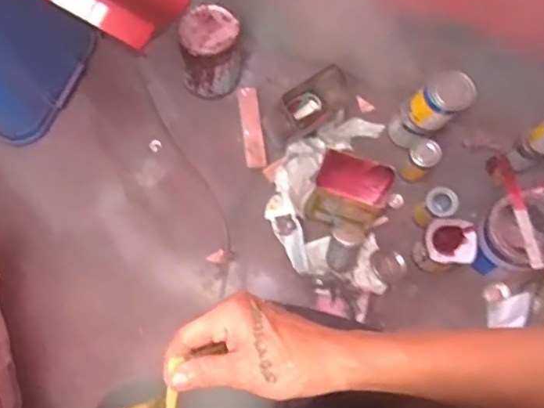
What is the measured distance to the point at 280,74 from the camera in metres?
1.594

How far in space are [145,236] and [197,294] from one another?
0.663 ft

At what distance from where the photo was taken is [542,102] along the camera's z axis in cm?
140.7

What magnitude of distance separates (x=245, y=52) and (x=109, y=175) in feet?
1.683

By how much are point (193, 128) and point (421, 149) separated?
1.934ft

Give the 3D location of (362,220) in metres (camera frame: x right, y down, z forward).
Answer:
(0.216, 0.042, 1.420)

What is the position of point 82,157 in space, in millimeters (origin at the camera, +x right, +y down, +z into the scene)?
(-508, -125, 1438)

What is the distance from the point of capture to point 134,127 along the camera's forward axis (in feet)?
4.925

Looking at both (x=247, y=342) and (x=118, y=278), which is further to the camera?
(x=118, y=278)

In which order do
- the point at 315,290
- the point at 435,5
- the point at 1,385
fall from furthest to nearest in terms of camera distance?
the point at 315,290, the point at 435,5, the point at 1,385

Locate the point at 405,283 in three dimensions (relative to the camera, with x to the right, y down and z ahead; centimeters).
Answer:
(33.0, 20.3, 147.8)

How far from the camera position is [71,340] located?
4.322ft

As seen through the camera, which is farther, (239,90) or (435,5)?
(239,90)

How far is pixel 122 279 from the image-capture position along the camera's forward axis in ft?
4.527

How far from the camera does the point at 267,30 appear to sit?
1.524 metres

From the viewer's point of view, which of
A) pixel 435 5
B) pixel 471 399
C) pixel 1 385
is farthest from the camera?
pixel 435 5

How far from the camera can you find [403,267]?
1.479 metres

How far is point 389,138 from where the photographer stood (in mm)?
1559

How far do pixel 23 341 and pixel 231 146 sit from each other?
0.736 m

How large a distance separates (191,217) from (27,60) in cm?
55.3

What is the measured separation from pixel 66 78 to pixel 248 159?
0.537m

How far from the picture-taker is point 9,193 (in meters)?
1.368
